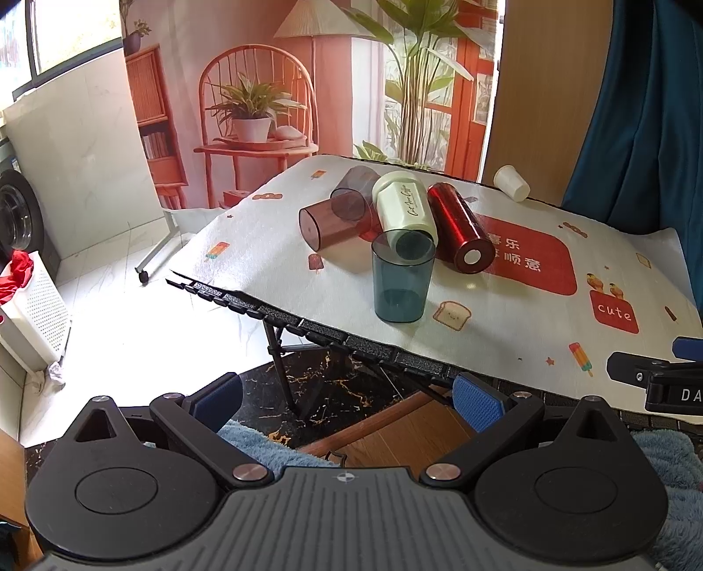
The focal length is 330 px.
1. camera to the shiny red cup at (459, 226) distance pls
Looks like 44.5 cm.
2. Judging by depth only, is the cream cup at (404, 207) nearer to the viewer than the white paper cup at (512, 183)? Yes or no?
yes
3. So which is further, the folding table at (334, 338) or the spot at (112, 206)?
Probably the spot at (112, 206).
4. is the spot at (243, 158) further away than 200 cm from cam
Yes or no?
no
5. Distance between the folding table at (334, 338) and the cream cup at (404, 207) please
Approximately 20.9 cm.
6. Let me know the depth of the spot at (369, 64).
72.0 cm, roughly.
